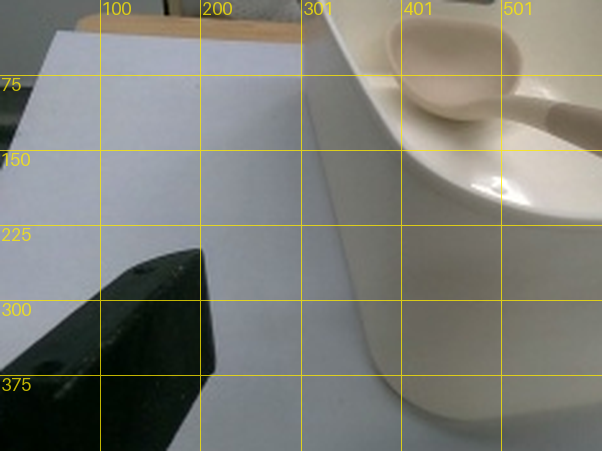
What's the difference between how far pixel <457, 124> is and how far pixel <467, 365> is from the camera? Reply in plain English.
17.9 centimeters behind.
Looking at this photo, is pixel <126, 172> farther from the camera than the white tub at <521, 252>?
yes
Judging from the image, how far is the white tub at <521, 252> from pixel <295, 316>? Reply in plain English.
They're about 10.9 centimeters apart.
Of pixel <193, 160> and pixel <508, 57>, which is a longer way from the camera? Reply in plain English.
Pixel <508, 57> is farther.
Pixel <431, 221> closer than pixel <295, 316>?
yes
